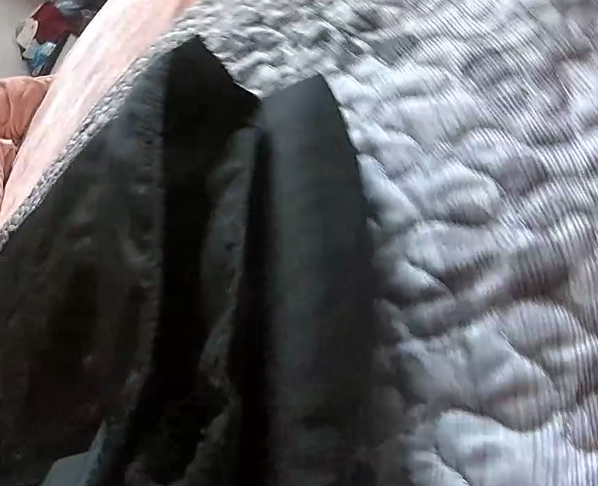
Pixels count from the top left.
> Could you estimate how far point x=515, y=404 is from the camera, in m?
0.111 m
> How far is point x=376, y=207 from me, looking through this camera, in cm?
17.2 cm
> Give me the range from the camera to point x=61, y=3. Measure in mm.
1909 mm
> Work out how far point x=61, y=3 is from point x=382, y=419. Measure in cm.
266.8 cm
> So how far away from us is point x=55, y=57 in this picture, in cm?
169.0 cm
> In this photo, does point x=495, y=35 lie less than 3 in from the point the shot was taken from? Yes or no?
no
